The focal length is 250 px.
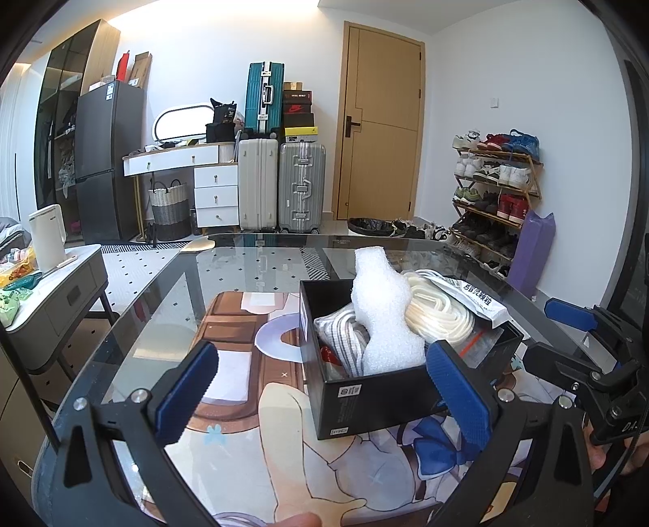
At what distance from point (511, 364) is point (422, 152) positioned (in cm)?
262.9

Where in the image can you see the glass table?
(170,284)

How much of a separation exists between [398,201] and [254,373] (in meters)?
2.62

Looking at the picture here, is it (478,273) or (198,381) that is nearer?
(198,381)

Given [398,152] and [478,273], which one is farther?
[398,152]

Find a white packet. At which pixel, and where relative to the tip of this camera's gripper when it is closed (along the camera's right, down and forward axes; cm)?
(481, 298), offset (13.7, -1.0, 5.3)

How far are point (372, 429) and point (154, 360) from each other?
0.22m

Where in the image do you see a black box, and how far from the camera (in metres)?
(377, 395), 0.138 metres

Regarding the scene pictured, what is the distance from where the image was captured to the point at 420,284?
20.1cm

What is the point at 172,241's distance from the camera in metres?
1.75

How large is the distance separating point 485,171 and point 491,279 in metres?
1.29

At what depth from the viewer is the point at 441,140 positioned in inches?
78.04

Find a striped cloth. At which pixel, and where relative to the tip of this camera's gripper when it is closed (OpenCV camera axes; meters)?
(345, 339), offset (0.015, 0.011, 0.028)

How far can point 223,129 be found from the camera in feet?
5.06

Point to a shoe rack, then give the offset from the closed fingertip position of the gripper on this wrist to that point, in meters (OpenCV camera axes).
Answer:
[495,191], offset (1.206, -0.585, 1.249)

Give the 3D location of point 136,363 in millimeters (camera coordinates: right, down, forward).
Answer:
(-196, 98, 193)

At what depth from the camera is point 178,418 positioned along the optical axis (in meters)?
0.06

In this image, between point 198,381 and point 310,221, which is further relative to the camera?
point 310,221

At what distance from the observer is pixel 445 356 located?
9.1 cm

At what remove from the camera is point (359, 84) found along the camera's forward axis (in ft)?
6.22

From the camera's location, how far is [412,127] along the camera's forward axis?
218.3 cm

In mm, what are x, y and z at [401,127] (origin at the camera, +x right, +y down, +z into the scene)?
(800, -1454, 2170)
